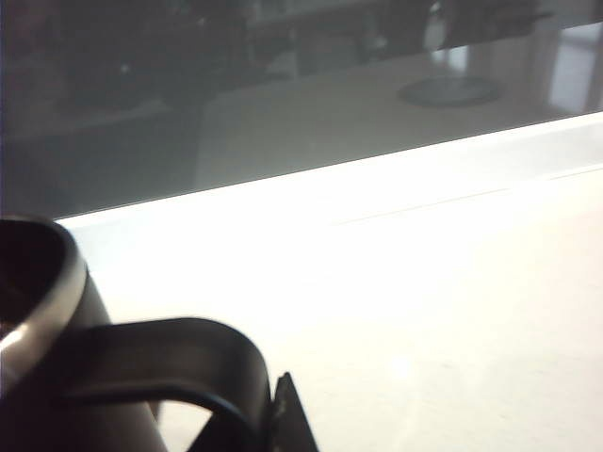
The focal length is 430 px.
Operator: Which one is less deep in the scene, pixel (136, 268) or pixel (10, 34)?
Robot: Pixel (10, 34)
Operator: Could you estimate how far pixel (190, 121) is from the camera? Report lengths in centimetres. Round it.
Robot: 39 cm
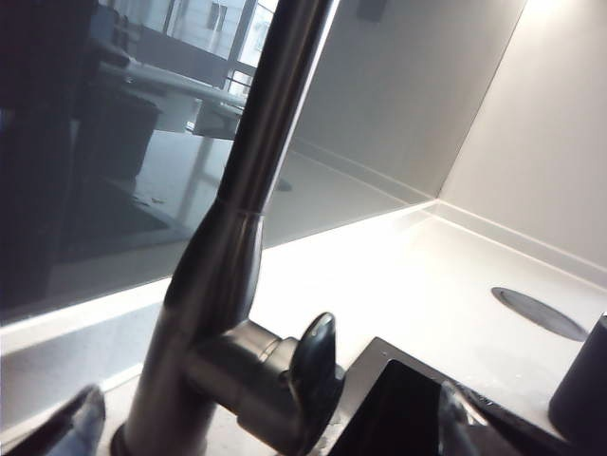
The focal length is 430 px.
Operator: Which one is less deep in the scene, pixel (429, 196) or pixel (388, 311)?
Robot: Pixel (388, 311)
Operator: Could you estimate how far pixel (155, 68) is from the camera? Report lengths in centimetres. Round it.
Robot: 23 cm
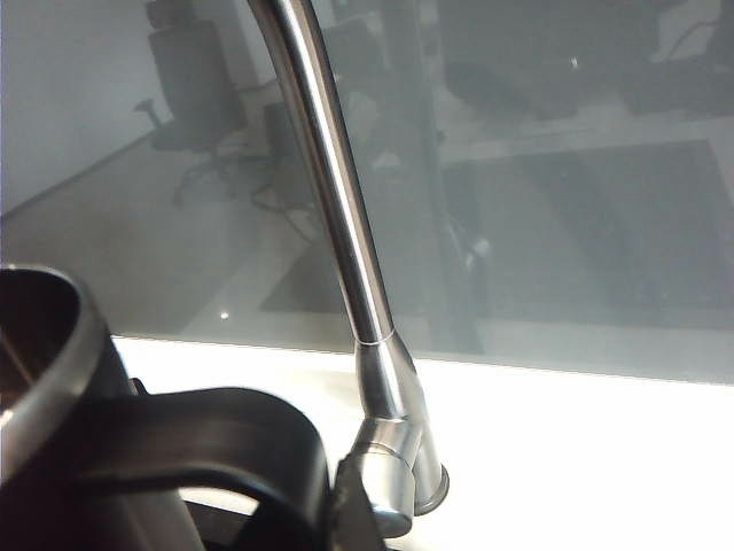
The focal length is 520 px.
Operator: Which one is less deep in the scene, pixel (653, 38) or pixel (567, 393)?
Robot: Pixel (653, 38)
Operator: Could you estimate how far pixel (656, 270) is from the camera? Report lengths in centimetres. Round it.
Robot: 31 cm
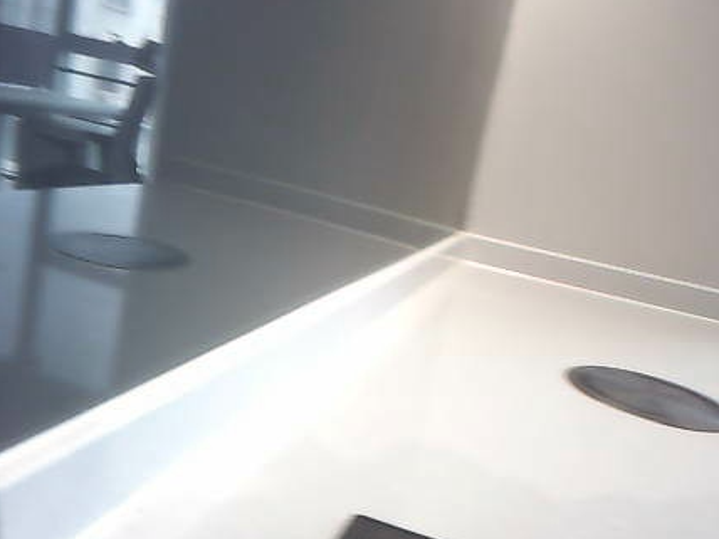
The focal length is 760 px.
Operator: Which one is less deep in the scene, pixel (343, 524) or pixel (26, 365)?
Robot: Pixel (26, 365)
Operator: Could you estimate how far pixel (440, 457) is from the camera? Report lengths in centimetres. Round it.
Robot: 52 cm
